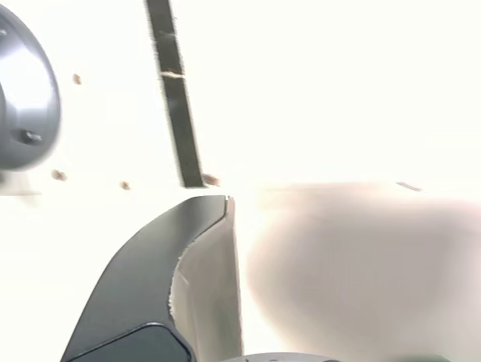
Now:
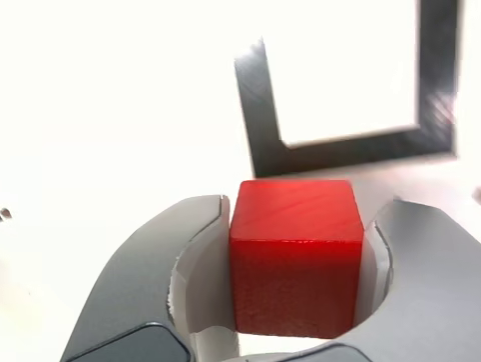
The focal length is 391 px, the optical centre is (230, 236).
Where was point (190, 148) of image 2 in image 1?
[456, 131]
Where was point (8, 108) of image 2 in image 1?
[262, 71]
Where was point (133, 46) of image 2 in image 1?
[434, 17]
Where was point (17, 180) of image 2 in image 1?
[241, 147]
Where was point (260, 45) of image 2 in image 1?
out of view
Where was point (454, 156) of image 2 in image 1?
out of view
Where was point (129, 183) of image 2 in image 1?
[370, 161]
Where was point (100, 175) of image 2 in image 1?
[340, 150]
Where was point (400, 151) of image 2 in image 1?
out of view
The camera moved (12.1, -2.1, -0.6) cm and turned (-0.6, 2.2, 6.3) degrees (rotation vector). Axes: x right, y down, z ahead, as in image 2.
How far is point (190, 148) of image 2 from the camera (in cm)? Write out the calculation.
Match in image 1: (456, 131)
Lens distortion: small
Without the rotation = (456, 131) rotated by (0.6, -2.2, -6.3) degrees = (424, 106)
Disparity in x = 424 - 190 = 234 px
Pixels from centre = 424 - 230 = 194 px
Depth = (focal length * move right - pixels from centre * move ahead) / disparity = (391 * 12.1 - 194 * (-0.6)) / 234 = (4731.1 - (-116.4)) / 234 = 4847.5 / 234 = 20.7 cm
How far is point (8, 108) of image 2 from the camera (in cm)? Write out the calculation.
Match in image 1: (262, 71)
Lens distortion: small
Without the rotation = (262, 71) rotated by (0.6, -2.2, -6.3) degrees = (229, 65)
Disparity in x = 229 - 8 = 221 px
Pixels from centre = 229 - 230 = -1 px
Depth = (focal length * move right - pixels from centre * move ahead) / disparity = (391 * 12.1 - (-1) * (-0.6)) / 221 = (4731.1 - 0.6) / 221 = 4730.5 / 221 = 21.4 cm
